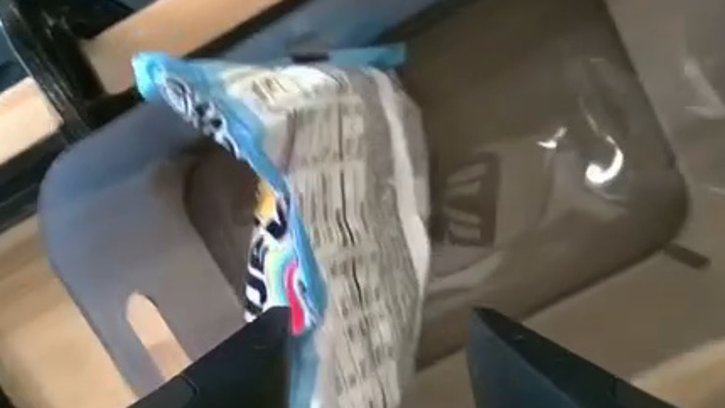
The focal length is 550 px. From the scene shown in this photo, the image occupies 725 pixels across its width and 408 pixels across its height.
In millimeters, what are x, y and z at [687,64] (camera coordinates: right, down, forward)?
(120, -51, 210)

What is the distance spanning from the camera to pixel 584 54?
0.209 m

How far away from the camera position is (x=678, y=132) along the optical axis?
0.213 m

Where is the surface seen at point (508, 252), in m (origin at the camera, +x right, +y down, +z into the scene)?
(0.058, 0.019, 0.219)

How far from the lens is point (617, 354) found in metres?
0.225

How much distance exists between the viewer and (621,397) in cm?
7.0

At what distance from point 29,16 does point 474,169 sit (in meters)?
0.161

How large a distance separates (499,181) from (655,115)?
2.44 inches

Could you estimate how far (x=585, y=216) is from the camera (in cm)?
21.7

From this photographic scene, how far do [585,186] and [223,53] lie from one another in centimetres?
14.4

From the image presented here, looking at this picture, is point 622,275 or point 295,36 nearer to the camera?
point 295,36

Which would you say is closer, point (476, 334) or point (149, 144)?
point (476, 334)

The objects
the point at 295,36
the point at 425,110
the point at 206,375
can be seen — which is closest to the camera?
the point at 206,375

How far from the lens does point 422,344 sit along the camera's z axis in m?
0.224

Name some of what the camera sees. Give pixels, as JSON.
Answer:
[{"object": "silvery packet", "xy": [334, 220]}]

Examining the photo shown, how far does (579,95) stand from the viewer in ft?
0.693

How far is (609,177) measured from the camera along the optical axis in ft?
0.706
